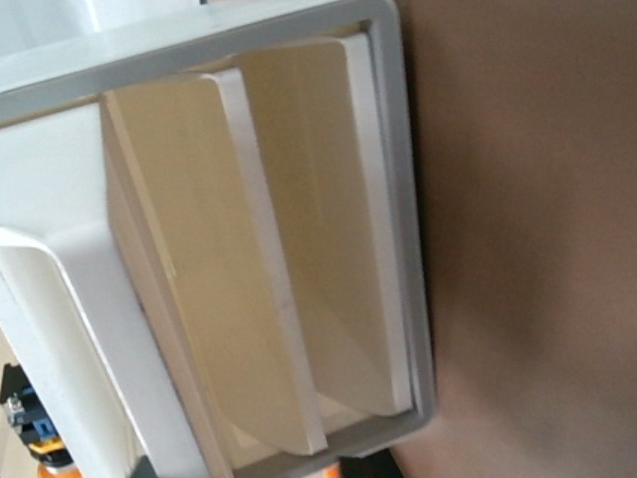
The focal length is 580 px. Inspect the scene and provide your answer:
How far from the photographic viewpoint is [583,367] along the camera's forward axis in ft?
0.783

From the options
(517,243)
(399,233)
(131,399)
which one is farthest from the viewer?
(399,233)

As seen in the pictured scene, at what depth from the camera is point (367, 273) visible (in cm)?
38.4

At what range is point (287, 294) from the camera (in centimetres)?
32.6

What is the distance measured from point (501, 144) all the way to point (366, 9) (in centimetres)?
9.2

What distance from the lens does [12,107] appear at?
0.241m

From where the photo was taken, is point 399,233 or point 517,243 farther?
point 399,233

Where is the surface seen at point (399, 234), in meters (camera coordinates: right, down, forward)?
(0.046, -0.002, 0.338)

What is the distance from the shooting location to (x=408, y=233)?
340 millimetres

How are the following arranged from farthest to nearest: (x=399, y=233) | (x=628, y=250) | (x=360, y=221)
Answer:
(x=360, y=221), (x=399, y=233), (x=628, y=250)

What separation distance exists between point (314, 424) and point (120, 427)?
129 millimetres

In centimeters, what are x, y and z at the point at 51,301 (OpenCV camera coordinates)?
(-12.9, 3.0, 27.2)

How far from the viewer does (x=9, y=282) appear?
25.3cm

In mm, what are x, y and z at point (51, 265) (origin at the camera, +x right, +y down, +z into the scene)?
(-126, 13, 266)

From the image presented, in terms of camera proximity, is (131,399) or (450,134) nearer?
(131,399)

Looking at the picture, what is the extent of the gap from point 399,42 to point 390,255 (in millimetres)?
117

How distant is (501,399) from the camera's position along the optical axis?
31.0cm

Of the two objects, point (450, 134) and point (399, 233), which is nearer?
point (450, 134)

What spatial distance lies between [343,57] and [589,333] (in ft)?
0.583

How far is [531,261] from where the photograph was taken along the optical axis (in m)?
0.255

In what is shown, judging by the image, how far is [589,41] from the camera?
0.196 meters

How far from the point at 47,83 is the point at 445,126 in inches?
7.21

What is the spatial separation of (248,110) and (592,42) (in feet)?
0.487
